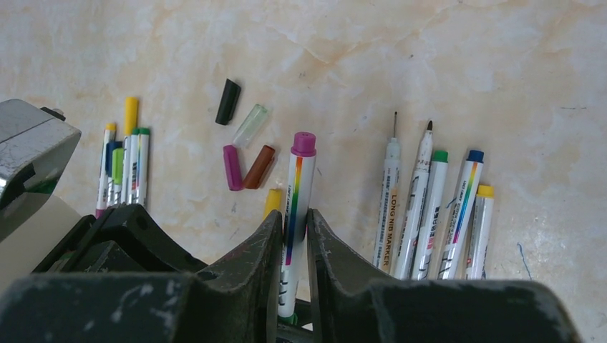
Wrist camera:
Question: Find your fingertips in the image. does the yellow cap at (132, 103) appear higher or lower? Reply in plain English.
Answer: The yellow cap at (132, 103) is higher in the image.

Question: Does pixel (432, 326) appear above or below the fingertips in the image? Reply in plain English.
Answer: Pixel (432, 326) appears below the fingertips in the image.

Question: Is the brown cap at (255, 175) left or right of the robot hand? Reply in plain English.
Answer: In this image, the brown cap at (255, 175) sits on the gripper's left.

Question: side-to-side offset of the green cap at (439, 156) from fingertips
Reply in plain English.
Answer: The side offset from the fingertips to the green cap at (439, 156) works out to 9.7cm to the right.

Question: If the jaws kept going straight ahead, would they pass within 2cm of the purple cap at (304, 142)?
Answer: No.

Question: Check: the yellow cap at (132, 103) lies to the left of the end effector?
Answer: Yes.

